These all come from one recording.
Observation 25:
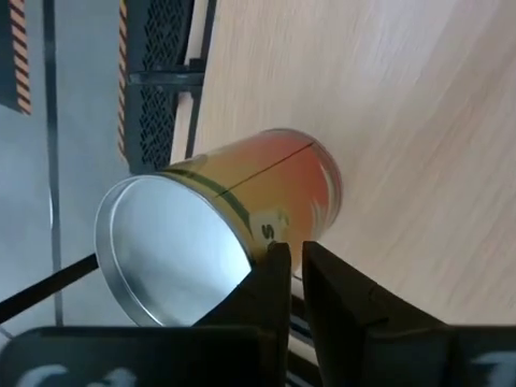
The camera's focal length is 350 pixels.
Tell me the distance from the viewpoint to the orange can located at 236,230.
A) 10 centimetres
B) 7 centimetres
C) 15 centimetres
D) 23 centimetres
A) 10 centimetres
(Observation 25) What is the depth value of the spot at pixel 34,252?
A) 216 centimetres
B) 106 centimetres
A) 216 centimetres
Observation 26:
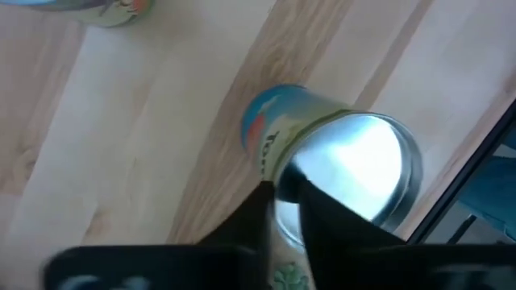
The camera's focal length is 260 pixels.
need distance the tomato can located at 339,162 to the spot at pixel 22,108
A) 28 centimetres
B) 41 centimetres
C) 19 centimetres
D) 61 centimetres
C) 19 centimetres
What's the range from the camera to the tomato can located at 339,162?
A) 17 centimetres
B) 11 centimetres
B) 11 centimetres
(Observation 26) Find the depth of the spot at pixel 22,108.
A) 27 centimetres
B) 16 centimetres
B) 16 centimetres
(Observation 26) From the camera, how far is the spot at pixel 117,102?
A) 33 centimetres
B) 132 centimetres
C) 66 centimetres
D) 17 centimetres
D) 17 centimetres
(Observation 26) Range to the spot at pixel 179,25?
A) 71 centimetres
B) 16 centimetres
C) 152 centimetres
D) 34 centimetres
B) 16 centimetres
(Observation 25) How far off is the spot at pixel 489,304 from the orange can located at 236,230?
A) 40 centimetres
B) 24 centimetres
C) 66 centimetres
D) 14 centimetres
D) 14 centimetres
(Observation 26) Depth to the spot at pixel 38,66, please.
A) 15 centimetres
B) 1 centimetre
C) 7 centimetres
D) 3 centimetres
A) 15 centimetres
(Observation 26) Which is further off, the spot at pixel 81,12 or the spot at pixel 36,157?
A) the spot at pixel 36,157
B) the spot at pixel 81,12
A) the spot at pixel 36,157
